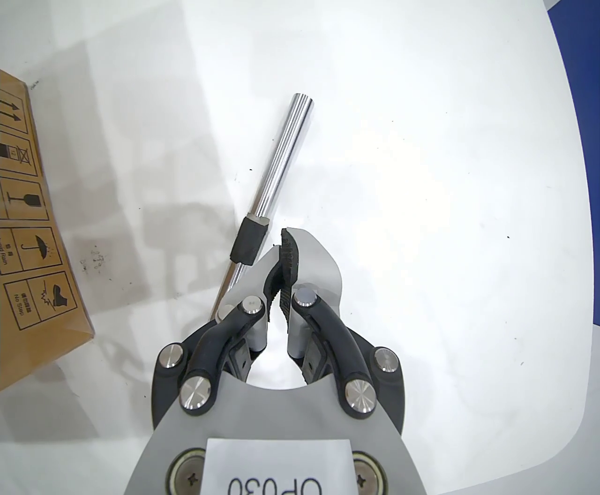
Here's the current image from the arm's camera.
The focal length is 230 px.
Q1. How much more distant than the spot at x=311, y=100 is the spot at x=138, y=451? Use a full sentence.
A1. The spot at x=138, y=451 is farther from the camera than the spot at x=311, y=100 by 0.032 meters.

Q2. What's the depth to the spot at x=80, y=306? Use a full sentence.
A2. Along the camera's viewing axis, the spot at x=80, y=306 is 0.175 meters out.

Q3. Checking: how far is the spot at x=92, y=13 from the steel rod at pixel x=281, y=155? Use a full sentence.
A3. A string stretched from the spot at x=92, y=13 to the steel rod at pixel x=281, y=155 would measure 0.202 meters.

Q4. Can you tell how far the steel rod at pixel x=281, y=155 is from the camera? Use a full sentence.
A4. The camera sees the steel rod at pixel x=281, y=155 at a depth of 0.153 meters.

Q5. How far into the scene is the spot at x=299, y=183, counting from the camera? Use a full sentence.
A5. In this image, the depth of the spot at x=299, y=183 is roughly 0.165 meters.

